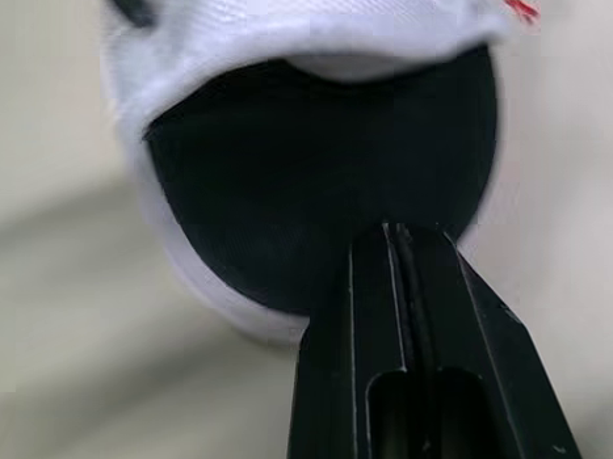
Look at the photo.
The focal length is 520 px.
Depth of the surface at 317,240 from the viewer? 9.9 centimeters
Depth of the surface at 441,327 from the viewer? 6.6 centimeters
Depth of the surface at 326,327 from the viewer? 6.9 centimeters
